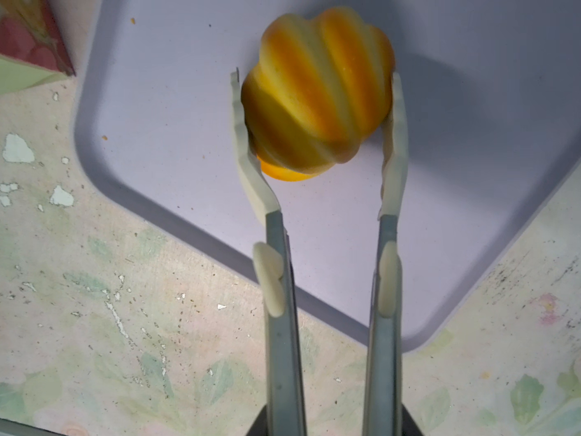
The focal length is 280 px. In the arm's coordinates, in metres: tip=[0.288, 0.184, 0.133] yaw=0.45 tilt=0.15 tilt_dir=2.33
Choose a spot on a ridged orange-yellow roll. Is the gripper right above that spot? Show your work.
Ridged orange-yellow roll: pixel (315, 93)
Spot straight below the gripper: (333, 277)
Gap right in the image ≈ -0.005 m
Gap up in the image ≈ 0.101 m
Image right, in the arm's axes = (cos(yaw), sin(yaw)) = (cos(0.45), sin(0.45)) = (0.900, 0.435)
Image up, in the arm's axes = (-sin(yaw), cos(yaw)) = (-0.435, 0.900)
Move = gap right · image right + gap up · image up = -0.005 · (0.900, 0.435) + 0.101 · (-0.435, 0.900) = (-0.048, 0.089) m
Target = tip + move = (0.288, 0.184) + (-0.048, 0.089) = (0.240, 0.273) m
Length of the move = √((-0.048)² + 0.089²) = 0.101 m
Lined up (within 0.02 m)? 0.101 ≥ 0.02, so no
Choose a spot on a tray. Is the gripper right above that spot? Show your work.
Tray: pixel (521, 76)
Spot straight below the gripper: (333, 277)
Gap right in the image ≈ 0.108 m
Gap up in the image ≈ 0.121 m
Image right, in the arm's axes = (cos(yaw), sin(yaw)) = (cos(0.45), sin(0.45)) = (0.900, 0.435)
Image up, in the arm's axes = (-sin(yaw), cos(yaw)) = (-0.435, 0.900)
Move = gap right · image right + gap up · image up = 0.108 · (0.900, 0.435) + 0.121 · (-0.435, 0.900) = (0.045, 0.156) m
Target = tip + move = (0.288, 0.184) + (0.045, 0.156) = (0.333, 0.340) m
Length of the move = √(0.045² + 0.156²) = 0.162 m
Lined up (within 0.02 m)? 0.162 ≥ 0.02, so no
